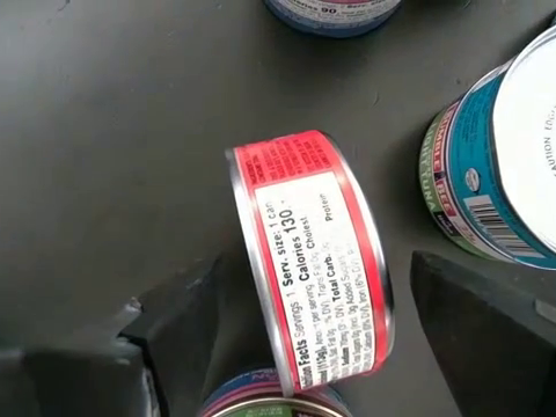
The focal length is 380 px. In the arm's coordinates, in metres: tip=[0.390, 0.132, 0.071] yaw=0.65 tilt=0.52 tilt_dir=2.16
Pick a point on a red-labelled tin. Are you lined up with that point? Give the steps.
Red-labelled tin: at (311, 266)
Spot straight below the gripper: (307, 272)
Offset right in the image ≈ 0.000 m
Offset up in the image ≈ 0.001 m
Image right, in the arm's axes = (cos(yaw), sin(yaw)) = (cos(0.65), sin(0.65)) = (0.796, 0.605)
Image up, in the arm's axes = (-sin(yaw), cos(yaw)) = (-0.605, 0.796)
Move = offset right * image right + offset up * image up = 0.000 * (0.796, 0.605) + 0.001 * (-0.605, 0.796) = (-0.001, 0.001) m
Target = tip + move = (0.390, 0.132) + (-0.001, 0.001) = (0.389, 0.133) m
Length of the move = sqrt((-0.001)^2 + 0.001^2) = 0.001 m
Lined up (within 0.02 m)? 0.001 < 0.02, so yes
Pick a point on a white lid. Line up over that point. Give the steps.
White lid: at (543, 151)
Spot straight below the gripper: (307, 272)
Offset right in the image ≈ 0.076 m
Offset up in the image ≈ 0.038 m
Image right, in the arm's axes = (cos(yaw), sin(yaw)) = (cos(0.65), sin(0.65)) = (0.796, 0.605)
Image up, in the arm's axes = (-sin(yaw), cos(yaw)) = (-0.605, 0.796)
Move = offset right * image right + offset up * image up = 0.076 * (0.796, 0.605) + 0.038 * (-0.605, 0.796) = (0.038, 0.076) m
Target = tip + move = (0.390, 0.132) + (0.038, 0.076) = (0.428, 0.208) m
Length of the move = sqrt(0.038^2 + 0.076^2) = 0.085 m
Lined up before moving (within 0.02 m)? 0.085 >= 0.02, so no
